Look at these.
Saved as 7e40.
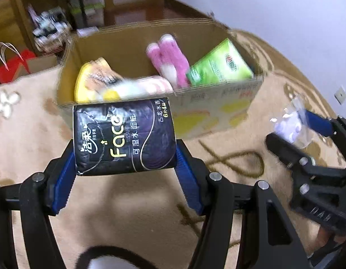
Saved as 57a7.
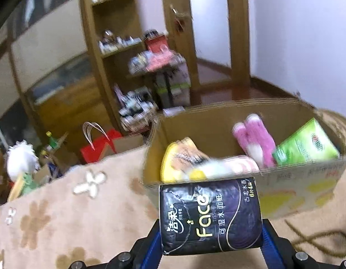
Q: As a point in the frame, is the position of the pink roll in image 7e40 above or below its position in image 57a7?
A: above
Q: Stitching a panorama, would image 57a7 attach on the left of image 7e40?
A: yes
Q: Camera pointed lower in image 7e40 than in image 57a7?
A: yes
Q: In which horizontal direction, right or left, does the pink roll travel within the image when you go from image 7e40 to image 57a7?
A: right
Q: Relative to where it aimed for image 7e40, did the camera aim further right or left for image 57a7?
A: left
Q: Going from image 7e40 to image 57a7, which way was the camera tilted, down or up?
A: up
